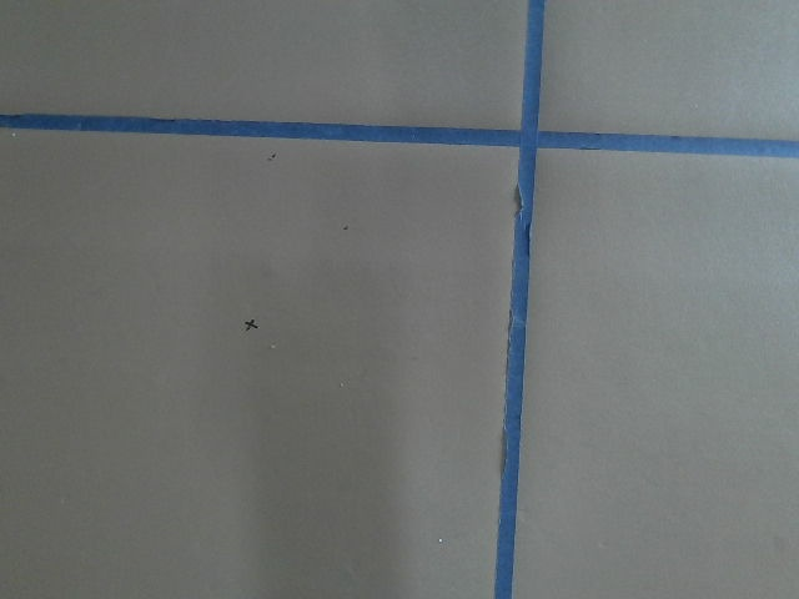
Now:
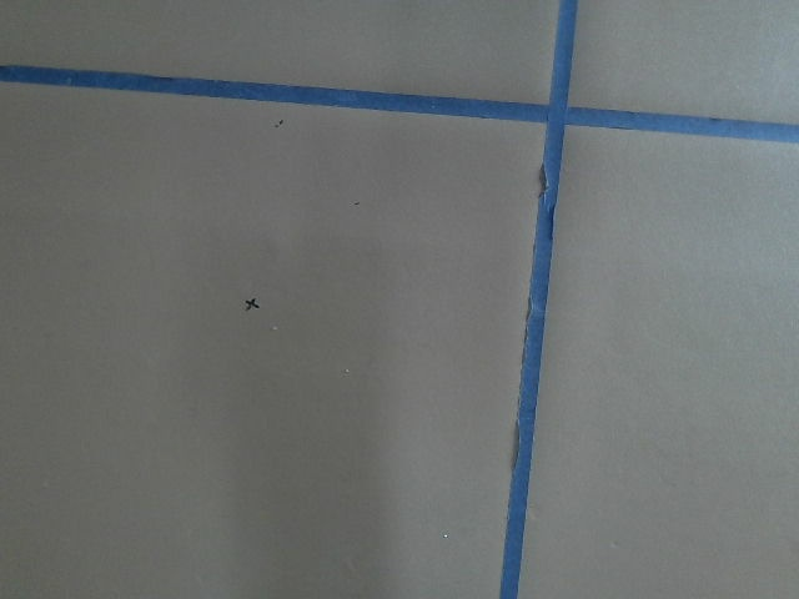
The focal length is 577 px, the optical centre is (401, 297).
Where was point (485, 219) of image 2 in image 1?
[465, 237]
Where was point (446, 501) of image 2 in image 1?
[439, 506]
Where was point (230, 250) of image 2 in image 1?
[229, 275]
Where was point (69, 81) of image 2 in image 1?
[79, 126]
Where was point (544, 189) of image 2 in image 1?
[520, 208]
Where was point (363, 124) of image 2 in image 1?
[350, 154]
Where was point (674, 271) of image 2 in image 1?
[646, 280]
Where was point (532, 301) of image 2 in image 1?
[513, 313]
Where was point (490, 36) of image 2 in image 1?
[463, 70]
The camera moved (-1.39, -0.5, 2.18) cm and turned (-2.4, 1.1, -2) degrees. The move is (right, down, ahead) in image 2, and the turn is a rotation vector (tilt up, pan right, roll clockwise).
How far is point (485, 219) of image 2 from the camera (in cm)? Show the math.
Match in image 1: (465, 237)
Lens distortion: small
Without the rotation = (465, 237) rotated by (2.4, -1.1, 2) degrees = (457, 215)
Shift in x = 457 - 485 = -28 px
Pixels from centre = 457 - 401 = 56 px
Depth = (focal length × move right - pixels from centre × move ahead) / shift = (577 × (-1.39) - 56 × 2.18) / (-28) = (-802.03 - 122.08) / (-28) = -924.11 / (-28) = 33.0 cm
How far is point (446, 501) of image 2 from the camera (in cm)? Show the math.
Match in image 1: (439, 506)
Lens distortion: small
Without the rotation = (439, 506) rotated by (2.4, -1.1, 2) degrees = (421, 480)
Shift in x = 421 - 446 = -25 px
Pixels from centre = 421 - 401 = 20 px
Depth = (focal length × move right - pixels from centre × move ahead) / shift = (577 × (-1.39) - 20 × 2.18) / (-25) = (-802.03 - 43.6) / (-25) = -845.63 / (-25) = 33.8 cm
